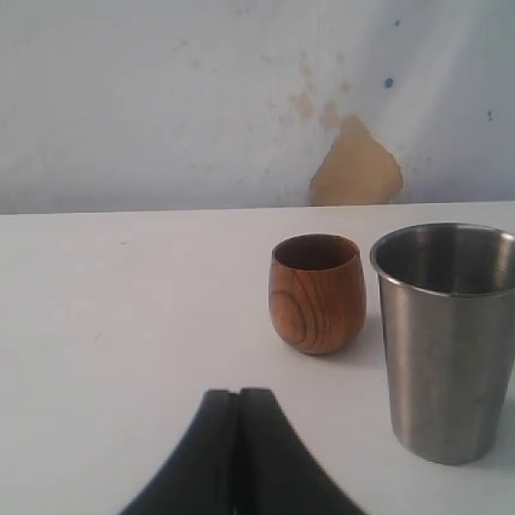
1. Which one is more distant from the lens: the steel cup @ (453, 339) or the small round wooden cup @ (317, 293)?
The small round wooden cup is further.
